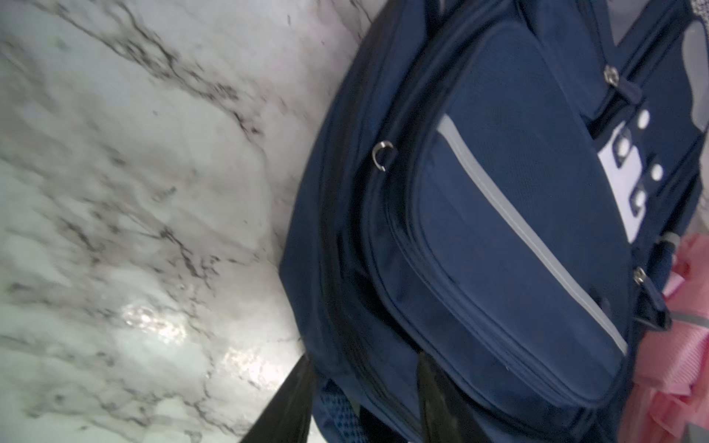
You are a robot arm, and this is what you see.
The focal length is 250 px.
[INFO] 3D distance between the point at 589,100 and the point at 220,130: 24.2 cm
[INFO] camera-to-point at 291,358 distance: 14.8 cm
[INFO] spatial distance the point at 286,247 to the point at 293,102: 7.7 cm
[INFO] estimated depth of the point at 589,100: 17.5 cm
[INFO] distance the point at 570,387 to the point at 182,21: 28.6 cm
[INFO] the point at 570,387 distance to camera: 15.3 cm
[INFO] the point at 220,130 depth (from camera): 12.6 cm
